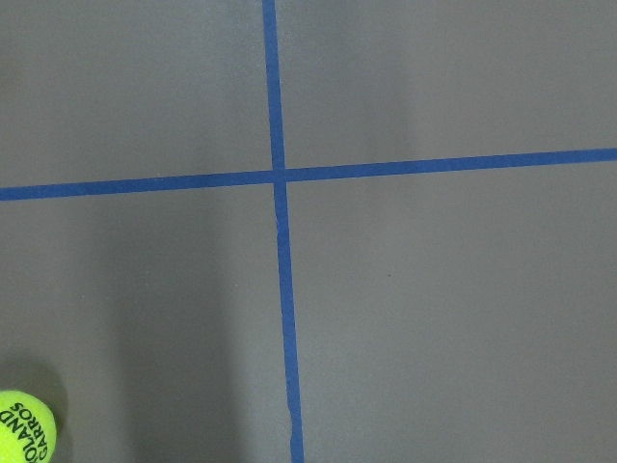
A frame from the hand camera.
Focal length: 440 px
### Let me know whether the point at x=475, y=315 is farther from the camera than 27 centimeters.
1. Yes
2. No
1. Yes

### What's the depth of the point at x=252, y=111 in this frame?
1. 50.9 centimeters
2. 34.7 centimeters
2. 34.7 centimeters

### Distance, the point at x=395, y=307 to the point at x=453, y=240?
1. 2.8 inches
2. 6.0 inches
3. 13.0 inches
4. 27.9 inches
1. 2.8 inches

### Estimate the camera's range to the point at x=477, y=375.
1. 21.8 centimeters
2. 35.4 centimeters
2. 35.4 centimeters

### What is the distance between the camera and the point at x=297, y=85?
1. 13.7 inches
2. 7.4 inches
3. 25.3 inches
1. 13.7 inches

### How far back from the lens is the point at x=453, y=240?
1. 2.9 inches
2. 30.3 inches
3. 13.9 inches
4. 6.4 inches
3. 13.9 inches

